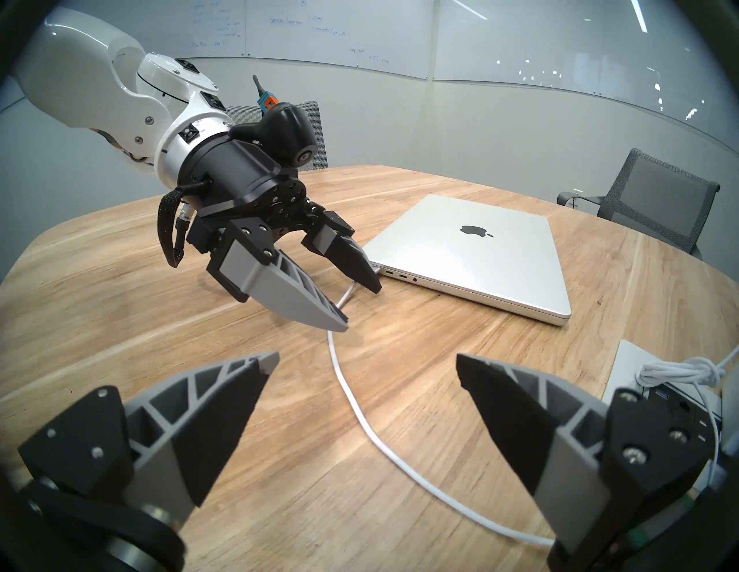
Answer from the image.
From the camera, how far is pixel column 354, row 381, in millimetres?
187 mm
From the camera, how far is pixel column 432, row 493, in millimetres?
127 mm
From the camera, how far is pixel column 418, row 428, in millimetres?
159 mm
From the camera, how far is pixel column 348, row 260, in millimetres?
259 mm
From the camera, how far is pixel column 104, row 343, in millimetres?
197 mm
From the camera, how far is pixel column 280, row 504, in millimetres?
120 mm
